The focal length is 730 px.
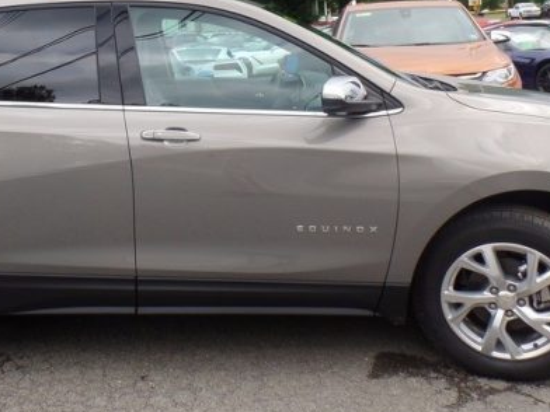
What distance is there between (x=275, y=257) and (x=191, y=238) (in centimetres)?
37

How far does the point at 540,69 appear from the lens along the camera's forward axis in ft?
39.9

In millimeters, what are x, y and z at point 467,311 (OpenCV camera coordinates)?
(803, 439, 3334)

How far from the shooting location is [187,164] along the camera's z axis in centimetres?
310

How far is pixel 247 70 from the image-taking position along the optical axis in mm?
3298

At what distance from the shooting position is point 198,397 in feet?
10.6

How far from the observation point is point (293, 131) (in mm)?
3159

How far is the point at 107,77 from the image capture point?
3167 mm

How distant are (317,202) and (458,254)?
2.04 feet

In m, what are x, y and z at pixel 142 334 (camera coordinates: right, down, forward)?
(-0.69, 0.66, 3.81)

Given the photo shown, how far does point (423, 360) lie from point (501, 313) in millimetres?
473

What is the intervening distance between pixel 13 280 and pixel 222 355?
1.06m

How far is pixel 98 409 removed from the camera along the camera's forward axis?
3.10 metres

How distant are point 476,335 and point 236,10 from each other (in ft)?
5.77

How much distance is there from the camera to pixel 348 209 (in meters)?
3.21

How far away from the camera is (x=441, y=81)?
150 inches

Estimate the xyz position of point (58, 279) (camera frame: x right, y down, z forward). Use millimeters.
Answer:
(-958, 329, 3199)

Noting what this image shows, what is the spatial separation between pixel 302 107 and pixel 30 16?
1.33m
